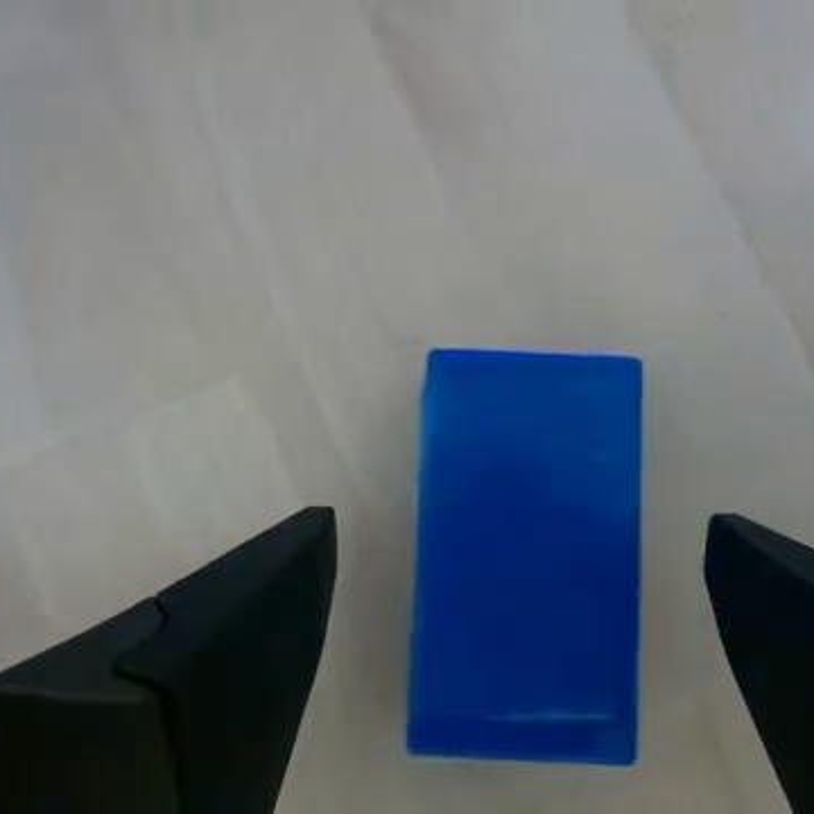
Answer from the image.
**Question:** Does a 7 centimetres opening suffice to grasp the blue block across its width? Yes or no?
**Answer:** yes

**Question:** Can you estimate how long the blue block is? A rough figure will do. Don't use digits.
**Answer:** six centimetres

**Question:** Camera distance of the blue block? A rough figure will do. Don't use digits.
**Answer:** eleven centimetres

